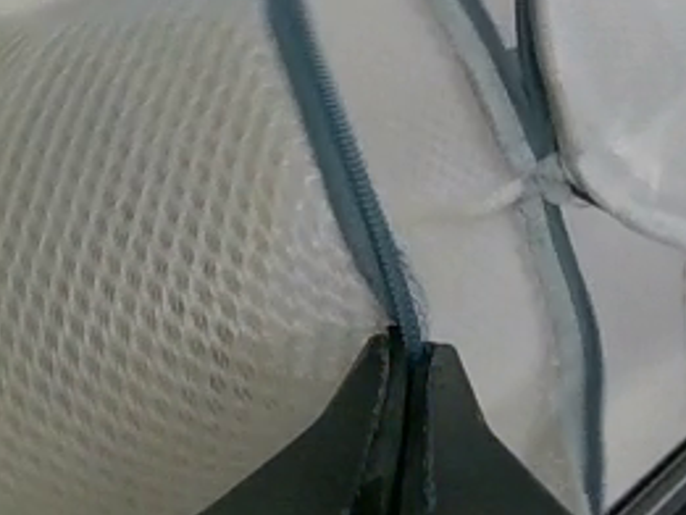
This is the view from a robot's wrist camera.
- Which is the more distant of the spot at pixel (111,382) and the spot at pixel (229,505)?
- The spot at pixel (111,382).
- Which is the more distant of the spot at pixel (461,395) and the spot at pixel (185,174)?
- The spot at pixel (185,174).
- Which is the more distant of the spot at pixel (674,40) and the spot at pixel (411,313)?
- The spot at pixel (674,40).
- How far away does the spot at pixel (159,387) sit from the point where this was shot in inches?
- About 6.2 inches.
